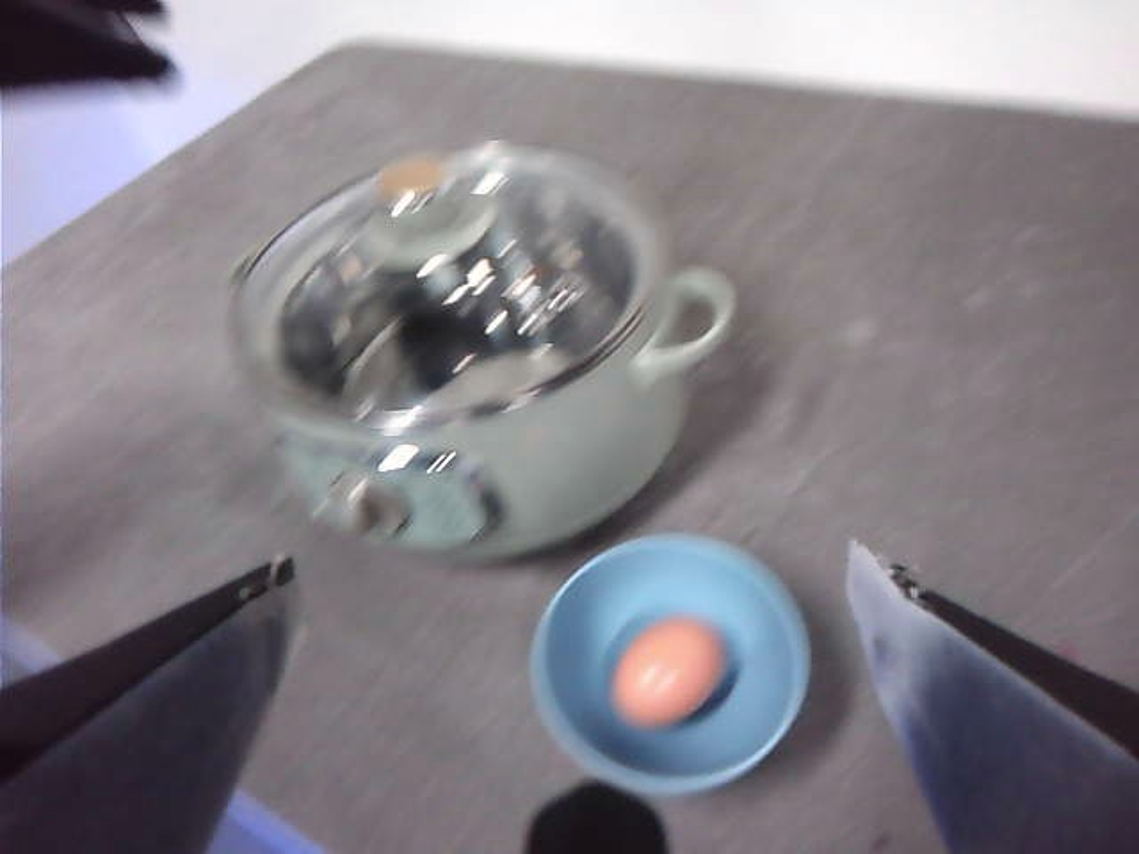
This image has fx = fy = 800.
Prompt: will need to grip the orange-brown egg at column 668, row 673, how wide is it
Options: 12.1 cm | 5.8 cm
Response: 5.8 cm

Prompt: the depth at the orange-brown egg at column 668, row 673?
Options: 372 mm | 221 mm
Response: 372 mm

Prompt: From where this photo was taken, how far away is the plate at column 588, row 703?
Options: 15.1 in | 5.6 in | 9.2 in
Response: 15.1 in

